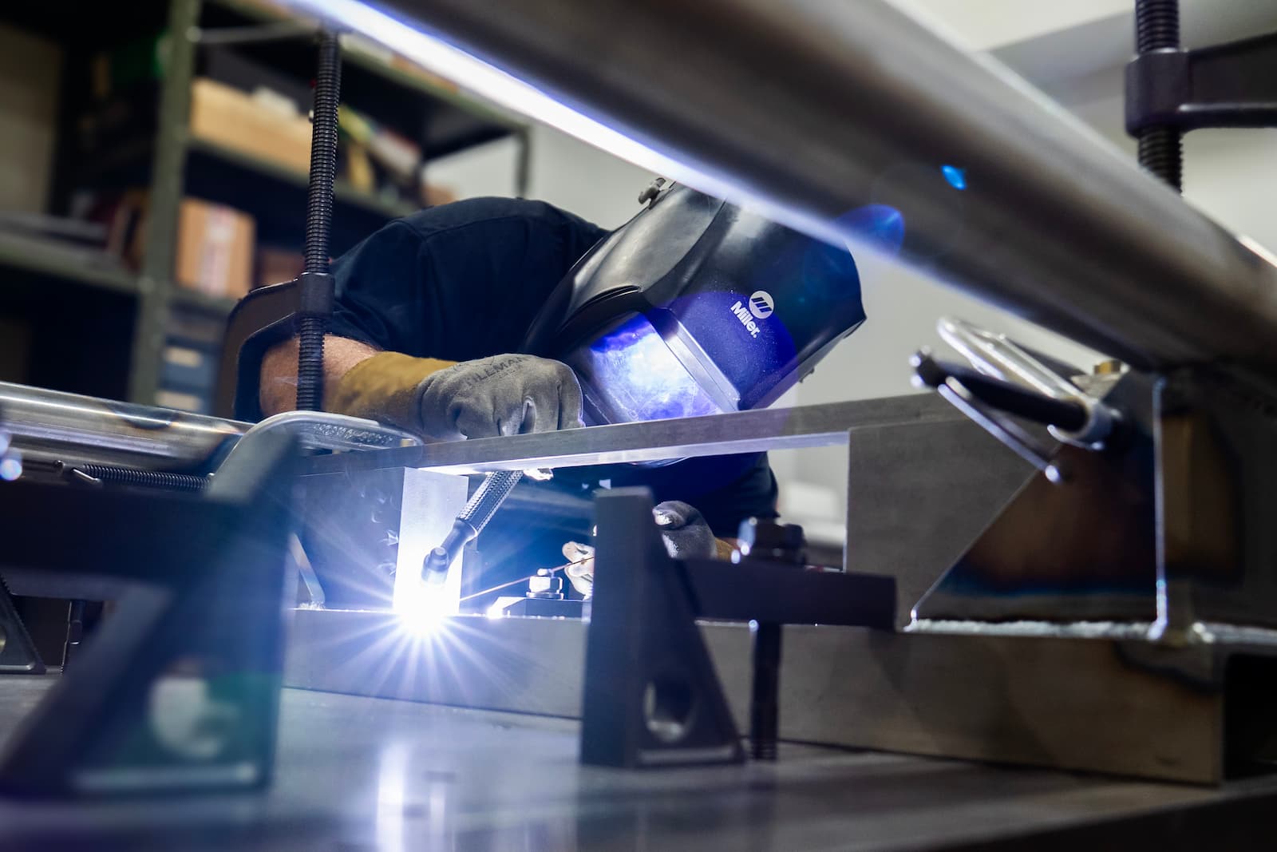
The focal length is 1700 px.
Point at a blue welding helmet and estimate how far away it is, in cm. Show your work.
Pixel: (697, 311)
Edge pixels: (523, 346), (859, 280)
Apparent size = √((859 - 523)² + (346 - 280)²) = 342 px
Real size ≈ 29.2 cm
Distance from the camera = focal length · real size / apparent size = 1700 · 29.2 / 342 = 145.1 cm
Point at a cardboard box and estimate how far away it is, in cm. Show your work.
Pixel: (248, 125)
Edge pixels: (191, 98), (310, 153)
Apparent size = √((310 - 191)² + (153 - 98)²) = 131 px
Real size ≈ 22.1 cm
Distance from the camera = focal length · real size / apparent size = 1700 · 22.1 / 131 = 286.8 cm
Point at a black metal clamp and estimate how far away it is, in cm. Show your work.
Pixel: (670, 644)
Edge pixels: (584, 695), (893, 577)
Apparent size = √((893 - 584)² + (695 - 577)²) = 331 px
Real size ≈ 17.0 cm
Distance from the camera = focal length · real size / apparent size = 1700 · 17.0 / 331 = 87.3 cm
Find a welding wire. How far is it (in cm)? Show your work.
Pixel: (519, 580)
Edge pixels: (457, 600), (587, 560)
Apparent size = √((587 - 457)² + (600 - 560)²) = 136 px
Real size ≈ 11.8 cm
Distance from the camera = focal length · real size / apparent size = 1700 · 11.8 / 136 = 147.5 cm
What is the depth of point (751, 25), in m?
0.752
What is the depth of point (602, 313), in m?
1.474
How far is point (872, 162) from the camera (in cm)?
80.1
